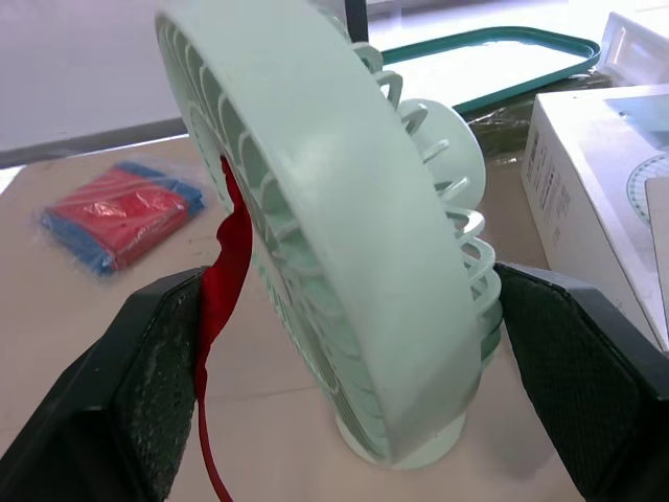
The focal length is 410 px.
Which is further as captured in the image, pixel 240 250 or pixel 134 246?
pixel 134 246

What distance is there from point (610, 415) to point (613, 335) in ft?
0.040

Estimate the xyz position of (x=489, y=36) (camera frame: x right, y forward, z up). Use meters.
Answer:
(0.190, 0.491, 0.261)

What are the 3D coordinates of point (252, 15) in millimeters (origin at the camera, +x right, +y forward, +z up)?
(-13, 65, 38)

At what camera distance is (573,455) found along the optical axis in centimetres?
7.0

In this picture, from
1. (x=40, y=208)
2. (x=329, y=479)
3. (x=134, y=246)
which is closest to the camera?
(x=329, y=479)

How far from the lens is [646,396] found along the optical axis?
0.182 feet

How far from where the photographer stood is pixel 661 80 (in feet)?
1.166

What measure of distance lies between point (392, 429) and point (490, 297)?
3.1cm

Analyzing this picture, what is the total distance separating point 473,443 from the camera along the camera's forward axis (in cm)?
23.7

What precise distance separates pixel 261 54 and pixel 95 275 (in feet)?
1.262

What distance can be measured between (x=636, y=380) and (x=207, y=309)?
0.077 m

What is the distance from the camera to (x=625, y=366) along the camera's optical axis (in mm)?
59

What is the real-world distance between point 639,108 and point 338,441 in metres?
0.329

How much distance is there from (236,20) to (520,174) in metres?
0.396

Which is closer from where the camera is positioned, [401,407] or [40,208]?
[401,407]

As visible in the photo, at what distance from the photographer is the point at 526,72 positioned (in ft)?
1.313

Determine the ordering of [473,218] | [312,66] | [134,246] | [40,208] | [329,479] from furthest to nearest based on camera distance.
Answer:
[40,208]
[134,246]
[329,479]
[473,218]
[312,66]

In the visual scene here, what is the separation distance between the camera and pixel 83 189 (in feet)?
1.442

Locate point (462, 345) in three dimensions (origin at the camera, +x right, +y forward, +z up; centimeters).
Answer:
(2.2, 6.9, -1.6)

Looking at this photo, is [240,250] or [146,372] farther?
[240,250]

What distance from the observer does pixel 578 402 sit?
6.9 cm

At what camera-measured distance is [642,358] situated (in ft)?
0.194
